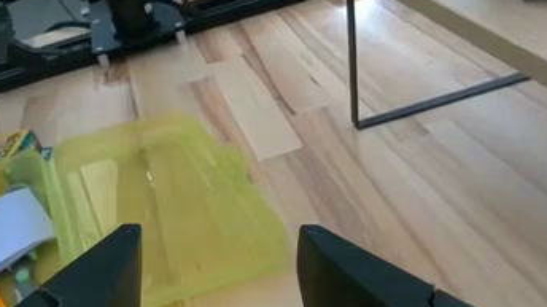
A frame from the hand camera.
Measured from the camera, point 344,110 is 50 centimetres away.
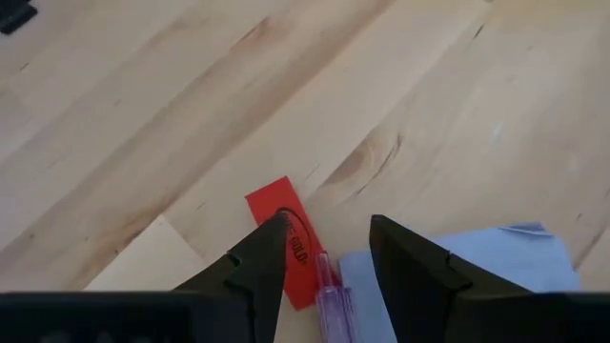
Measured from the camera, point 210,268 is 7 centimetres away.
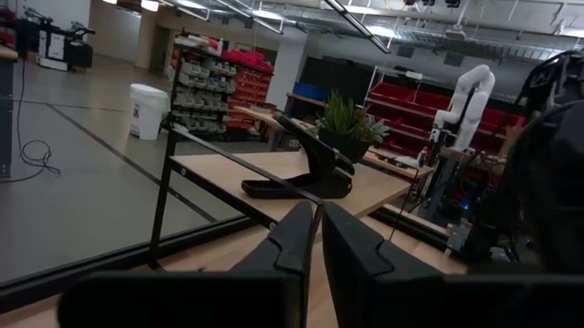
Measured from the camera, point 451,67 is 417 centimetres away.
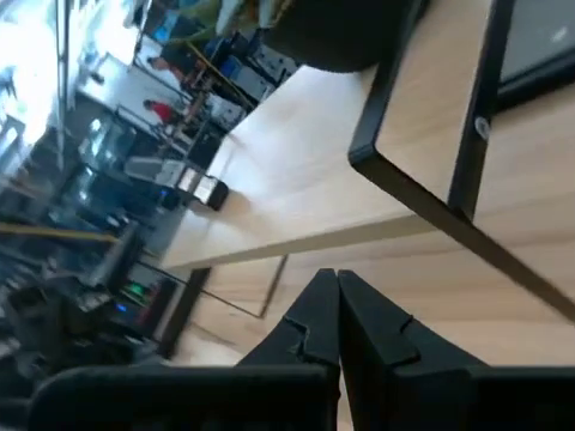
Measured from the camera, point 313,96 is 29 centimetres away.
